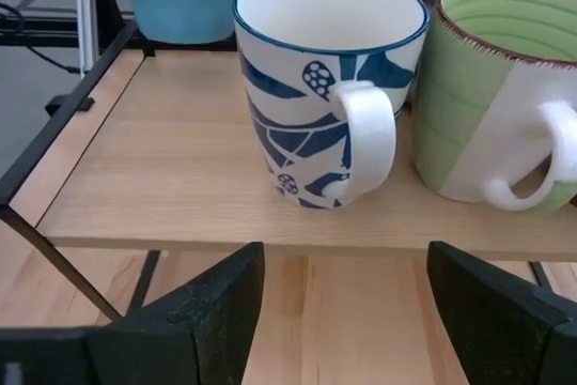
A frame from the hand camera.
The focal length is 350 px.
With x increasing rightward in the image, would sorting the list [the blue-patterned white mug at (310, 75), the light green mug at (526, 58)] by ascending x leave it unchanged?
a: yes b: no
Answer: a
Which direction in the camera image, left or right, would you advise sending the gripper so it ends up nearer the light green mug at (526, 58)?
a: right b: left
Answer: a
A curtain drawn across the picture starting from the left side would cover which first, the blue mug at (176, 21) or the blue-patterned white mug at (310, 75)?
a: the blue-patterned white mug b: the blue mug
Answer: b
Compared with the blue-patterned white mug at (310, 75), does the blue mug at (176, 21) need the focus ring turned more toward minimum focus?
a: yes b: no
Answer: b
With two side-by-side cameras at this spot, which would have the smaller pixel offset between views: the blue-patterned white mug at (310, 75) or the blue mug at (176, 21)?
a: the blue mug b: the blue-patterned white mug
Answer: a
